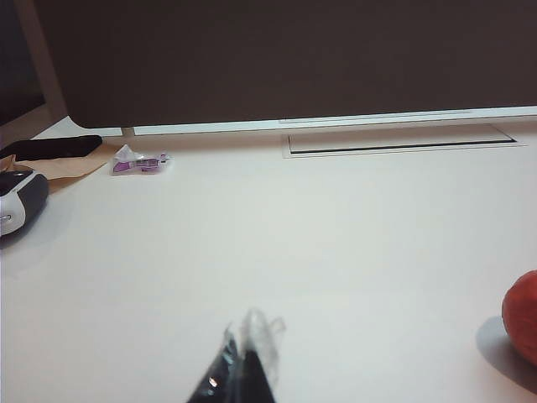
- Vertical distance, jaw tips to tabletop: 15.7 centimetres
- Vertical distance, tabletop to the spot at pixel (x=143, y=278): 0.0 centimetres
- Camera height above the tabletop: 23.5 centimetres
